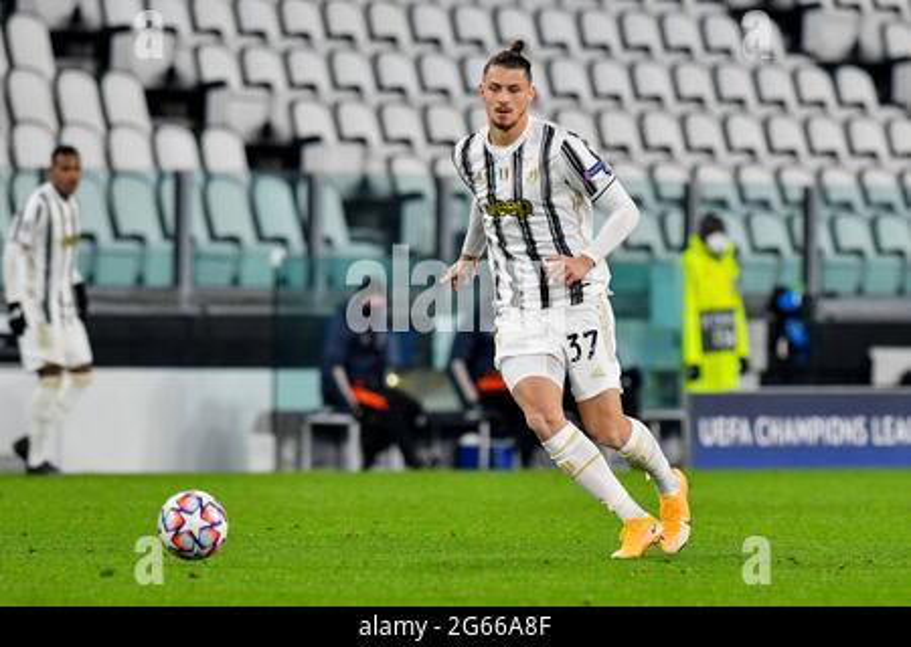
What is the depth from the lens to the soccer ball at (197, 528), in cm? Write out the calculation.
Opposite edges: (157, 524), (229, 524)
True size parallel to the image plane ≈ 27.7 cm
Size in the image = 229 - 157 = 72 px
Focal length ≈ 2560 px
Depth = focal length · true size / size in the image = 2560 · 27.7 / 72 = 984.9 cm
